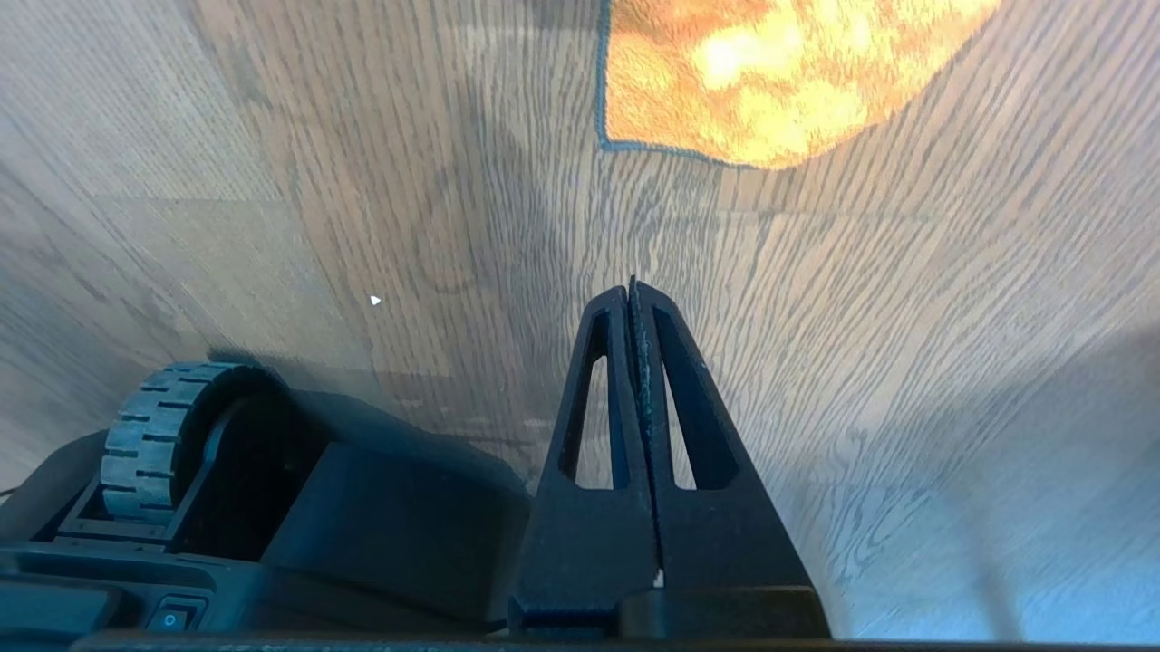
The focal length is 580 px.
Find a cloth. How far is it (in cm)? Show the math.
Pixel: (771, 81)
Opposite edges: (606, 84), (926, 84)
Span in the image = 926 - 606 = 320 px
Physical span: about 14.0 cm
Depth = focal length * physical span / span in the image = 580 * 14.0 / 320 = 25.4 cm
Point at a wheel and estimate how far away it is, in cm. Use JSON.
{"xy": [149, 444], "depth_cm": 38.7}
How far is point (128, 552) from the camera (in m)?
0.348
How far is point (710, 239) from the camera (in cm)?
33.9
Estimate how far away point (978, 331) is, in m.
0.376
